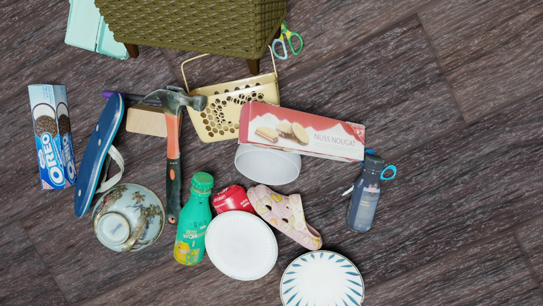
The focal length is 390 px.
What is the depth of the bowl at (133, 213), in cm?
85.0
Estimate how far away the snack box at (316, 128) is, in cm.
73.7
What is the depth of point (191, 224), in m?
0.788
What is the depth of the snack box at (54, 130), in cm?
85.1
